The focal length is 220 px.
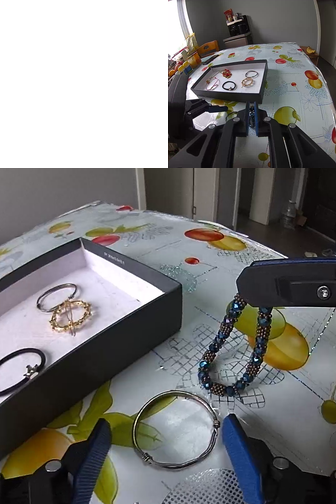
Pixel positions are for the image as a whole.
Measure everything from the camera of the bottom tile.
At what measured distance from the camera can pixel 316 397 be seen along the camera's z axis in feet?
0.416

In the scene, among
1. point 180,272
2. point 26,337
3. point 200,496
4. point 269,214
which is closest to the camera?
point 200,496

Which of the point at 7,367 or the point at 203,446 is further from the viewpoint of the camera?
the point at 7,367

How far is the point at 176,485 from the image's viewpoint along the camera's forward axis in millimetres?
96

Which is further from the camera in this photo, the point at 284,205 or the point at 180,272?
the point at 284,205

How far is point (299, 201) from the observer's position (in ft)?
8.652

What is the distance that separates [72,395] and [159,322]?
0.240ft

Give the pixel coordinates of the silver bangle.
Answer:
(175,430)

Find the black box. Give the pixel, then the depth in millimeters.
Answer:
(81, 365), 117 millimeters

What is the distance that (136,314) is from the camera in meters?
0.127

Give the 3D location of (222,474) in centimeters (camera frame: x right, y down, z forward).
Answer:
(2.9, 7.2, 9.9)

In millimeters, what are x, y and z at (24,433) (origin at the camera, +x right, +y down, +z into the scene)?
(-89, 57, 106)

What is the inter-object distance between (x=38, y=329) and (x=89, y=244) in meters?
0.108

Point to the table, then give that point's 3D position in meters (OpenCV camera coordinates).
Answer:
(329, 380), at (0.125, 0.030, 0.136)

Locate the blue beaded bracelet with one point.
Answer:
(234, 353)

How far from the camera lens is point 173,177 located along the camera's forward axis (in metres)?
1.767

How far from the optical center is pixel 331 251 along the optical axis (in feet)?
7.264

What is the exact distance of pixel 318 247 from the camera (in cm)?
230.4

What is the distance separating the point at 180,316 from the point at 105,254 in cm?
10.6

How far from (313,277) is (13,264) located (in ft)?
1.374

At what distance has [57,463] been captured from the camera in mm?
67
